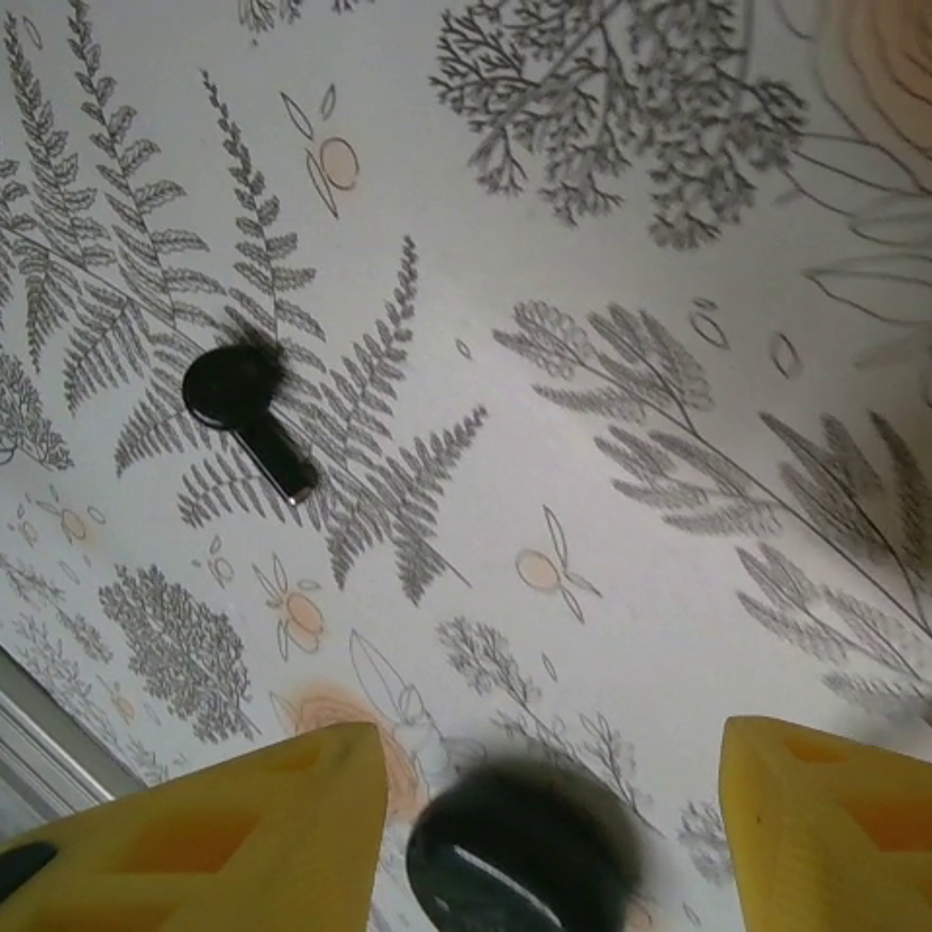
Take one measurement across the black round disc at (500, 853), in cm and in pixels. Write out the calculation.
True span ≈ 4.3 cm
Edges: (408, 853), (610, 853)
Span in the image = 610 − 408 = 202 px
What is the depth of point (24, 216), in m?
0.156
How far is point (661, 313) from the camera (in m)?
0.103
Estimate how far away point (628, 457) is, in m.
0.115
